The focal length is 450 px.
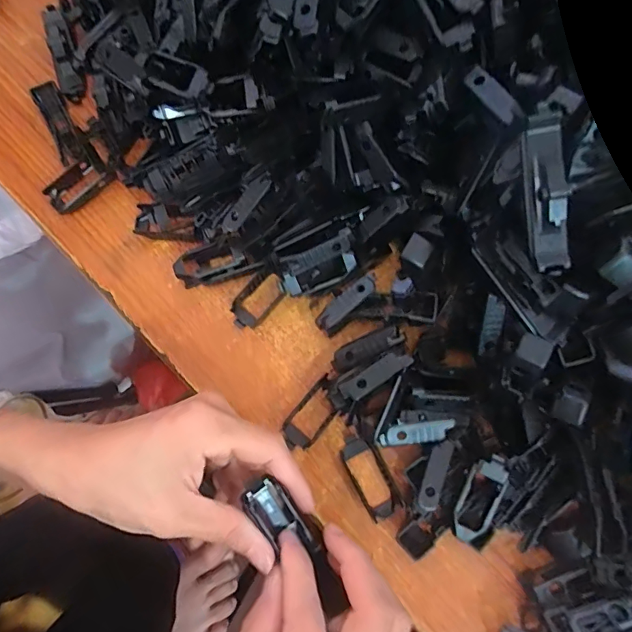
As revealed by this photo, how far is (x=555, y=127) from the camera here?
0.222m

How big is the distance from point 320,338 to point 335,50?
17.5 cm

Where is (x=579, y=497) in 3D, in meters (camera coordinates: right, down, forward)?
(0.150, 0.103, 0.255)

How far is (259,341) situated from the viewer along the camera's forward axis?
299 mm

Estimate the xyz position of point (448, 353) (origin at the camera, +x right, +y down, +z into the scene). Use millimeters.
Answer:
(81, 23, 276)

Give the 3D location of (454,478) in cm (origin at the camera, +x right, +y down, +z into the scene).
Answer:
(8.2, 9.6, 26.7)

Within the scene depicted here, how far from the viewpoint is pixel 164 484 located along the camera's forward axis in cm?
20.5

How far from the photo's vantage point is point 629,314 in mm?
243

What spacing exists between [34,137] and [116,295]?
0.450 feet

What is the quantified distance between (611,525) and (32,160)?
43.7 centimetres

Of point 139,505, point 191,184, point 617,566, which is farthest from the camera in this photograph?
point 191,184

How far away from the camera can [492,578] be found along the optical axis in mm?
266

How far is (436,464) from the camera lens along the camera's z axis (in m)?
0.263

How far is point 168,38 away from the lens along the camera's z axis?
29.2 centimetres

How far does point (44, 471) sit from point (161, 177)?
196 millimetres

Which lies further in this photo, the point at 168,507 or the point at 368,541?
the point at 368,541

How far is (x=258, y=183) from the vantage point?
0.283 m

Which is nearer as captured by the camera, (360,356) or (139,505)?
(139,505)

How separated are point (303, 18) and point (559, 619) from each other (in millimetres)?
349

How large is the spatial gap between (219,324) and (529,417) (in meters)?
0.202

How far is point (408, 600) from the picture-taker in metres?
0.264

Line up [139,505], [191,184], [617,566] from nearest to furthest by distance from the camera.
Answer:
[139,505]
[617,566]
[191,184]

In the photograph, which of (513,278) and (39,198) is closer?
(513,278)
